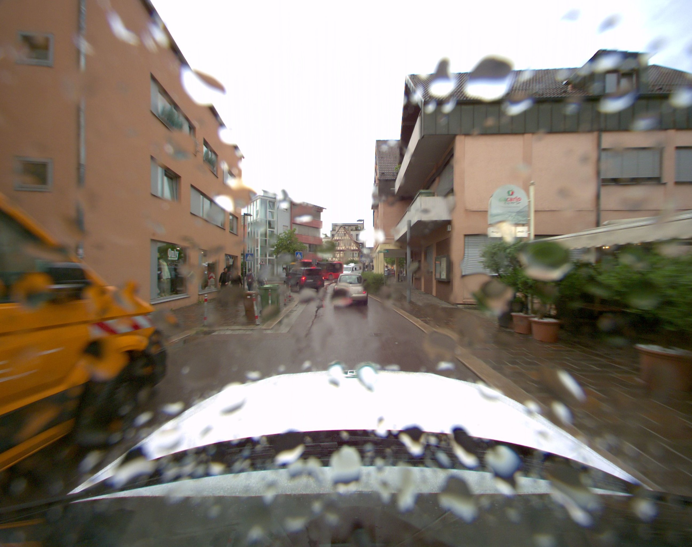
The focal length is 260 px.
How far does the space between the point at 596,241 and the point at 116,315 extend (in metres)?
6.98

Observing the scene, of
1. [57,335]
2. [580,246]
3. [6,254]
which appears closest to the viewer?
[6,254]

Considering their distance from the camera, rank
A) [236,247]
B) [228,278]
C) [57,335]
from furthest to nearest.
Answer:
[236,247], [228,278], [57,335]

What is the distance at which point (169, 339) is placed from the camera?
282 cm

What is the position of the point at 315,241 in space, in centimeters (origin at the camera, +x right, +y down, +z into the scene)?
(-623, -528, 4608)

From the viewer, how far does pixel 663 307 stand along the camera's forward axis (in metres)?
2.95

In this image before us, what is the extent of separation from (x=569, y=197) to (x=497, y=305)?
720 cm

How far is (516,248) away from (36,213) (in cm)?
780

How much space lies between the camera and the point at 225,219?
16.7m

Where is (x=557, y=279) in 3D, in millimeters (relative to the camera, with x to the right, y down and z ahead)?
(4330, 156, 5439)

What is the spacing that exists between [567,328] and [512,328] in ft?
4.34

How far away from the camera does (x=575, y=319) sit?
586cm

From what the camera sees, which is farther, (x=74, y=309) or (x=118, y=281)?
(x=118, y=281)

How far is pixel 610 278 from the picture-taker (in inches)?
146

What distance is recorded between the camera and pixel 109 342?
7.72 feet

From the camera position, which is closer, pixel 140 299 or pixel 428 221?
pixel 140 299

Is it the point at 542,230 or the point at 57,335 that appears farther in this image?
the point at 542,230

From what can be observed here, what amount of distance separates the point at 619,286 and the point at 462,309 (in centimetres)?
733

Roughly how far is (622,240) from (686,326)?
1735 millimetres

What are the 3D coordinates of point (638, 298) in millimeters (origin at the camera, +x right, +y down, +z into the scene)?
(3746, 338, 3368)

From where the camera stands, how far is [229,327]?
23.7ft

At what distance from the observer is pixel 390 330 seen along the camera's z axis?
6.91 metres

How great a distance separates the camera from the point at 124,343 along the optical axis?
95.3 inches
